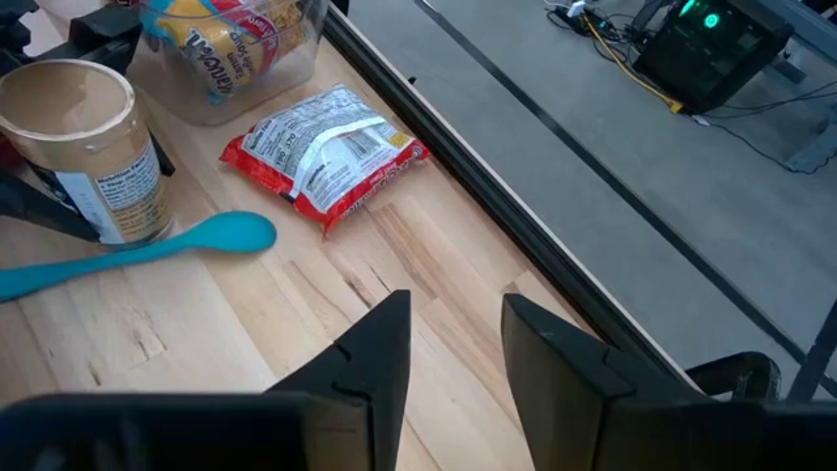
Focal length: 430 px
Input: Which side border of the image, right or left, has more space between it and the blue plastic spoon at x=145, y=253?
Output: Right.
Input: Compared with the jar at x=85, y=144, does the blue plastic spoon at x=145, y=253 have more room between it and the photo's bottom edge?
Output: No.
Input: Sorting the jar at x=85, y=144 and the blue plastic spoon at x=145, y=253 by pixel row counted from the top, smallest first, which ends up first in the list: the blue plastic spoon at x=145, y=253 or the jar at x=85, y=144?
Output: The jar.
